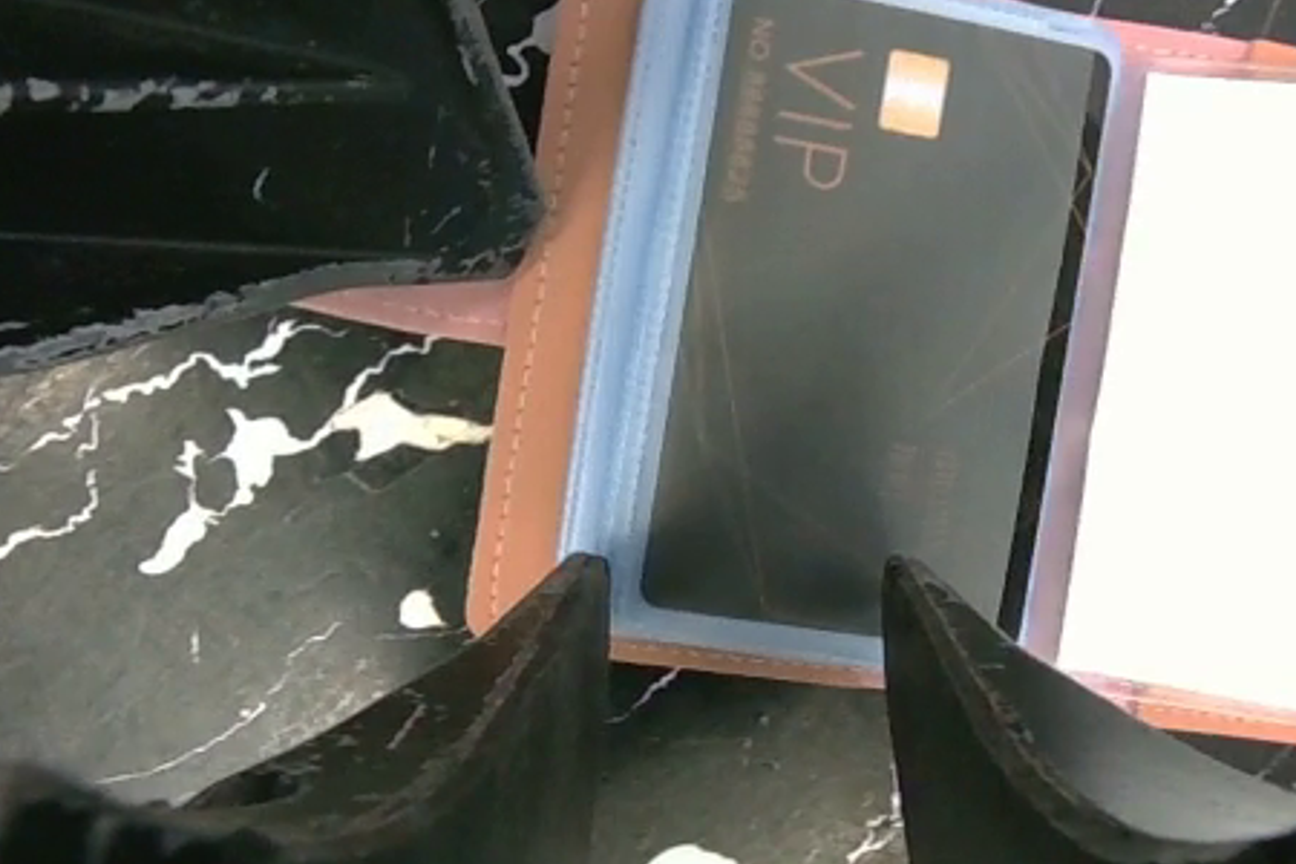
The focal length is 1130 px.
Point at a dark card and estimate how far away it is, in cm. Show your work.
Location: (902, 159)
Opposite edges: (826, 625), (924, 16)
Apparent size = √((924 − 826)² + (625 − 16)²) = 617 px
Real size ≈ 8.4 cm
Depth = focal length × real size ÷ apparent size = 1130 × 8.4 ÷ 617 = 15.4 cm
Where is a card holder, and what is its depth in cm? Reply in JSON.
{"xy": [588, 398], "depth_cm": 15.2}
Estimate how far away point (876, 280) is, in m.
0.15
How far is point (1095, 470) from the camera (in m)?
0.16
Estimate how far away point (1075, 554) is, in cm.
16.4
